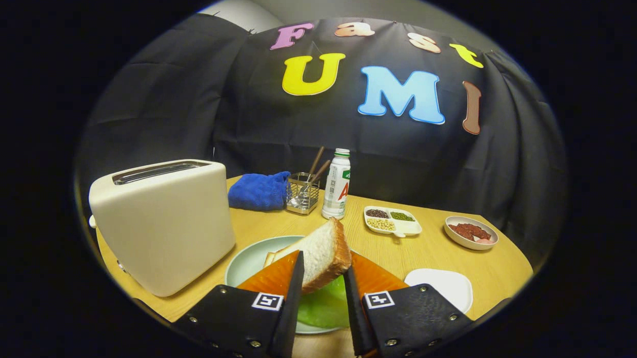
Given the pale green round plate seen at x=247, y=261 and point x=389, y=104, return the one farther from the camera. point x=389, y=104
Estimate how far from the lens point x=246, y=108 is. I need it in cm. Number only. 76.1
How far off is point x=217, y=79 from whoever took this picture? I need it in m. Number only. 0.725
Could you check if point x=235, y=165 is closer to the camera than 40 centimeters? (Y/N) N.
